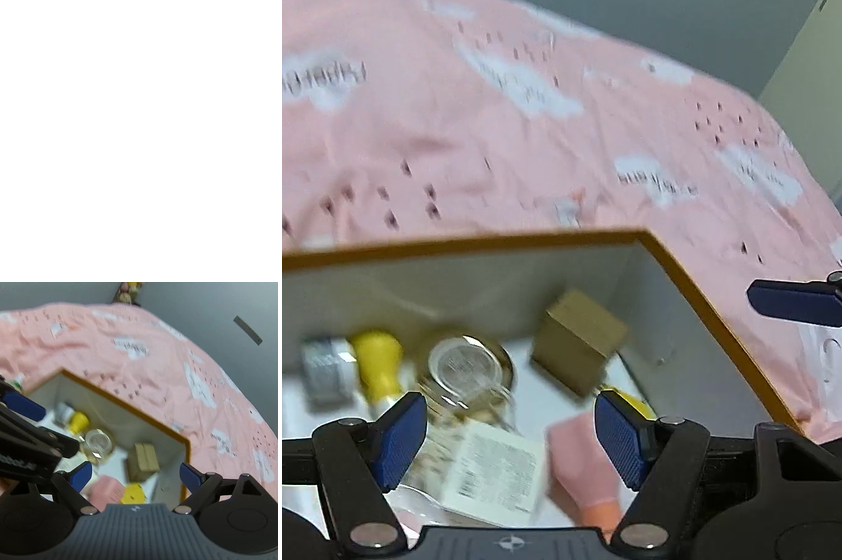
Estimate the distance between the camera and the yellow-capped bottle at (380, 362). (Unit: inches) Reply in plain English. The depth is 11.7 inches.
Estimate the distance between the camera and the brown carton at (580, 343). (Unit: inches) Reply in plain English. The depth is 13.5 inches.
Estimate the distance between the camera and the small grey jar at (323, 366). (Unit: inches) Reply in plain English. The depth is 10.6 inches.
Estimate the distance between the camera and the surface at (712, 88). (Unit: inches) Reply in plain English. The depth is 42.2 inches.
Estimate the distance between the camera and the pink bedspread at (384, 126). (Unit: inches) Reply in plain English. The depth is 18.6 inches.
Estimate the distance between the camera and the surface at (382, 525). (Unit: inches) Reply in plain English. The depth is 2.3 inches.
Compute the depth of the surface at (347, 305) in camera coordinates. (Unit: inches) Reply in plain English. It's about 11.0 inches away.
